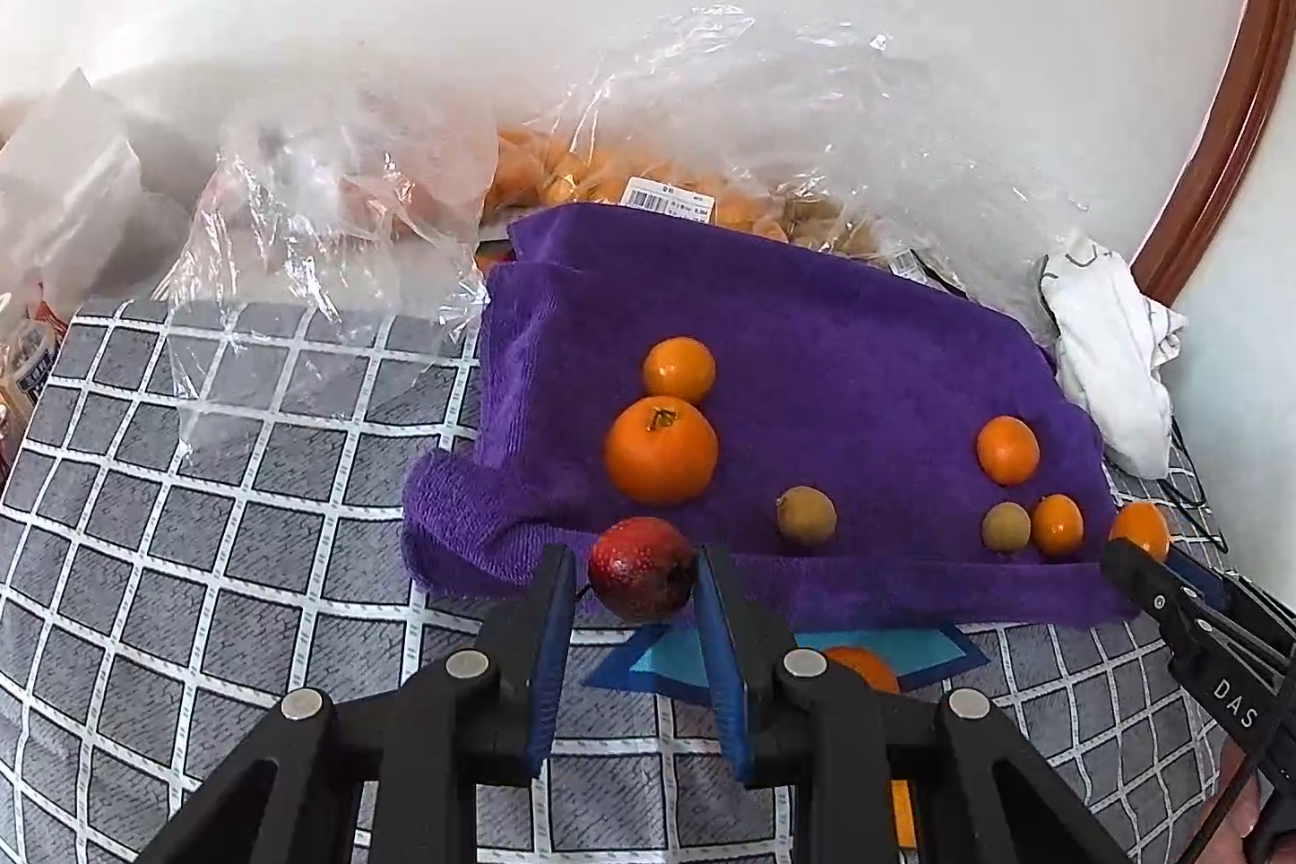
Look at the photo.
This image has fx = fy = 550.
(1) Using clock directions with 12 straight ahead, is the grey grid-pattern cloth at column 191, row 548 nearer 9 o'clock or 3 o'clock for someone in front of the camera facing it?
Options: 9 o'clock | 3 o'clock
Solution: 3 o'clock
(2) If the two vertical halves of the frame changed places, would the part of the grey grid-pattern cloth at column 191, row 548 be found to the right of the centre line?
Options: no | yes
Solution: yes
